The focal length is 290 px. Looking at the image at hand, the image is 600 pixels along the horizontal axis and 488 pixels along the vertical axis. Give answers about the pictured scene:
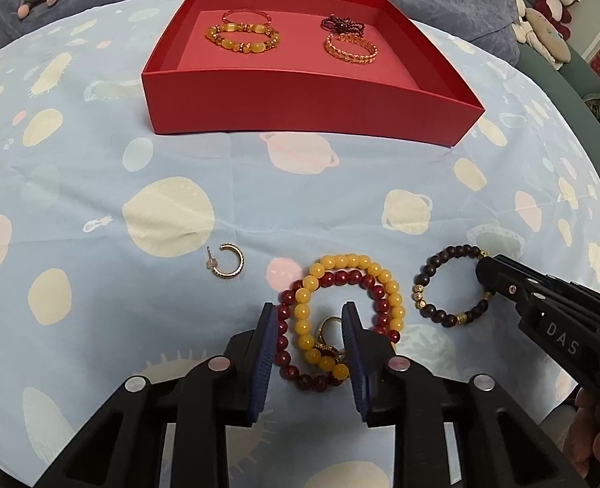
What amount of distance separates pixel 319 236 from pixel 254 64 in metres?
0.170

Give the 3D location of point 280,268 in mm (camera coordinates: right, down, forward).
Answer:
(-10, 12, 145)

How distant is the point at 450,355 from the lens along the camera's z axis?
0.462 feet

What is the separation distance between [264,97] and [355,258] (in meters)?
0.106

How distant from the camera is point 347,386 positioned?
12.6cm

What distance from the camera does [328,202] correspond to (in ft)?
0.544

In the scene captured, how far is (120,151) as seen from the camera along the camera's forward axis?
15.3 cm

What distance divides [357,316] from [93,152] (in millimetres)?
191

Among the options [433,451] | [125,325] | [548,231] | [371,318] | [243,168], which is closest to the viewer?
[433,451]

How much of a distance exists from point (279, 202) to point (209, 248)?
47 mm

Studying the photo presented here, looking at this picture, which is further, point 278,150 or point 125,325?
point 278,150

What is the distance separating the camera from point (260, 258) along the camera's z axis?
14.5cm

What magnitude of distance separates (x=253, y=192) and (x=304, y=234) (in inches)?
1.48

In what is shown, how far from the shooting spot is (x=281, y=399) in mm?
119

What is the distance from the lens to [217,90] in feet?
0.459

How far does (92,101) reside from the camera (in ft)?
0.534

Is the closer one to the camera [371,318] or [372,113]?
[371,318]

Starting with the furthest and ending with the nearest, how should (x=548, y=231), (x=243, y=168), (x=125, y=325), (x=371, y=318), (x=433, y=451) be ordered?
1. (x=548, y=231)
2. (x=243, y=168)
3. (x=371, y=318)
4. (x=125, y=325)
5. (x=433, y=451)

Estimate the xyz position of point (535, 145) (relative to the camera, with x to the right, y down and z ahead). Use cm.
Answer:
(32.0, -13.3, 27.1)

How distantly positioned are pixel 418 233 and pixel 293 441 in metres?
0.140

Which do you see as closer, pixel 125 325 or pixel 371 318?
pixel 125 325

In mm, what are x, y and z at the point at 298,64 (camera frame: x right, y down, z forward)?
(-2, -162, 222)

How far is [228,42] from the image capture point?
211mm
